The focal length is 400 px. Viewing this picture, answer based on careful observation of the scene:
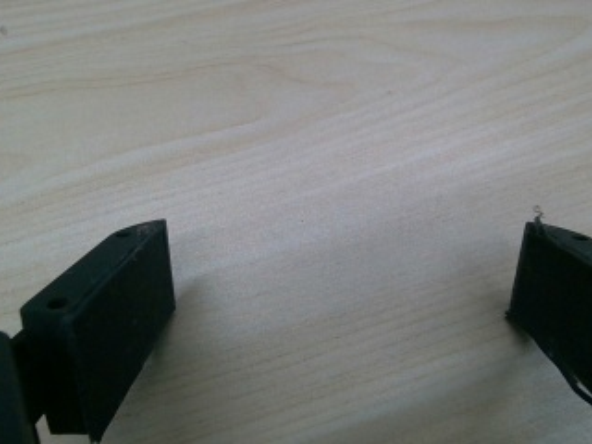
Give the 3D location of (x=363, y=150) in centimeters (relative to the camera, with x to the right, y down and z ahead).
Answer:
(2.1, -2.2, 12.2)

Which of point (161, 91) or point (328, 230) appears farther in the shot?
point (161, 91)

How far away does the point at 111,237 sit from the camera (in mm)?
80

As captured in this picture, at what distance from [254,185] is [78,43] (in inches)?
3.70

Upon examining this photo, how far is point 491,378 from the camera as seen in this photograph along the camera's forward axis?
3.57 inches

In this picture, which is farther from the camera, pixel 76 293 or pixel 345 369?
pixel 345 369

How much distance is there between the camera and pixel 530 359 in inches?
3.63

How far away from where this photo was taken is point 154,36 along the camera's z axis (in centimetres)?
15.0

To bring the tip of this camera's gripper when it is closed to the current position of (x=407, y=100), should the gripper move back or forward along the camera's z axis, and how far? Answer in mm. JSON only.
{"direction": "forward", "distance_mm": 19}

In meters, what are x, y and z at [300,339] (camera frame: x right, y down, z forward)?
(0.001, 0.028, 0.096)

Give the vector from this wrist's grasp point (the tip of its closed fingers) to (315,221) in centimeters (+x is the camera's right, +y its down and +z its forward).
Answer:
(-0.8, -0.7, -0.1)

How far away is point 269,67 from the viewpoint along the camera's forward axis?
14.0 cm

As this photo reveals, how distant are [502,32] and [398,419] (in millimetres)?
139

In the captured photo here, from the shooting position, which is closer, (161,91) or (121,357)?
(121,357)

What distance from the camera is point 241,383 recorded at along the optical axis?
3.62 inches

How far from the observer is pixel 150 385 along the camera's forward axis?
0.093 m

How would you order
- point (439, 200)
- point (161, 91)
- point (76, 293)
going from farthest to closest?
point (161, 91) > point (439, 200) > point (76, 293)

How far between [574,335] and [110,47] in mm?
165

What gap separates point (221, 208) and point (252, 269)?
0.069 feet

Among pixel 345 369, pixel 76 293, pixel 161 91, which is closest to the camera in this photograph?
pixel 76 293

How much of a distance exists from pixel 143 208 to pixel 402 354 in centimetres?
8.0

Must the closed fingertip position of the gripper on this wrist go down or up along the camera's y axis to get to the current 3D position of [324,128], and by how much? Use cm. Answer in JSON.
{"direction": "up", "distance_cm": 3.6}

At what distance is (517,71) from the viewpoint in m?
0.136

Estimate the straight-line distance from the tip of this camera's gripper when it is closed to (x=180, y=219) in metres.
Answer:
0.046

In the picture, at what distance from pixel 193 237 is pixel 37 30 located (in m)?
0.113

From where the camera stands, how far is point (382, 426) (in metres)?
0.087

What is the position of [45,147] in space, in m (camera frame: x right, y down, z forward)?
(-0.078, -0.023, 0.126)
